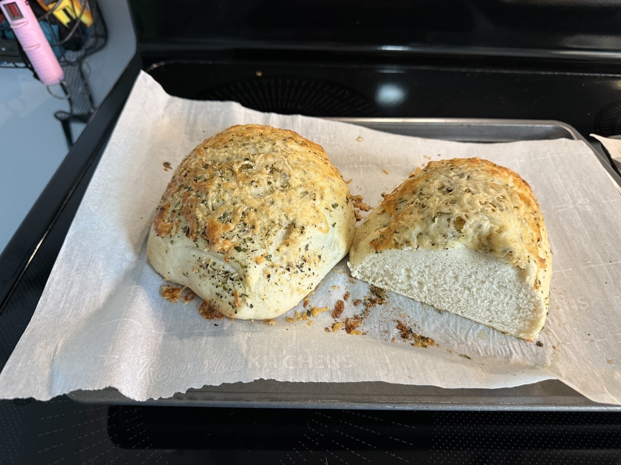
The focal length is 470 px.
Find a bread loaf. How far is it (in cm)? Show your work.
Position in the image: (251, 221)
Endpoints: (158, 271), (339, 173)
Span in pixels = sqrt((339 - 158)^2 + (271 - 173)^2) = 206 px
Real span ≈ 16.5 cm
Distance = focal length * real span / span in pixels = 470 * 16.5 / 206 = 37.6 cm
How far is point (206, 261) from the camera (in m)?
0.373
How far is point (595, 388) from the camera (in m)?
0.348
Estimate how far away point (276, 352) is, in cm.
36.2
